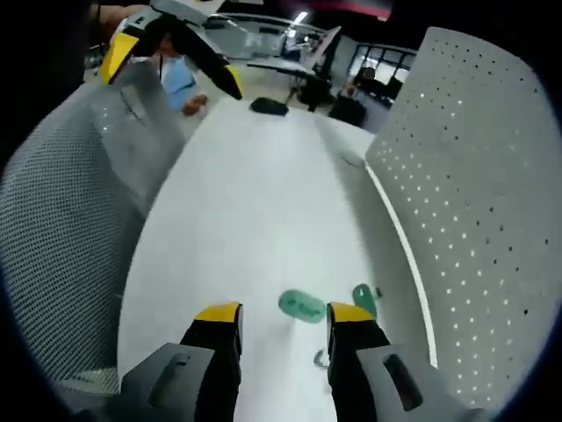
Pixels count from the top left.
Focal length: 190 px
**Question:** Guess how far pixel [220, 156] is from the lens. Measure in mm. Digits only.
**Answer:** 268

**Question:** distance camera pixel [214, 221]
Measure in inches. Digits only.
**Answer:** 7.7

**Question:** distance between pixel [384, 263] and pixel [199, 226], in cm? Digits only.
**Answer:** 23.5

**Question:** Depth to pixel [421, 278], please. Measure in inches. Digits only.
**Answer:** 8.1

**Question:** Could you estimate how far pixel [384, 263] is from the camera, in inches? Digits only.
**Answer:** 8.7

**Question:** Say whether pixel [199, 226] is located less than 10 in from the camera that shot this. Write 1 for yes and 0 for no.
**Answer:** 1

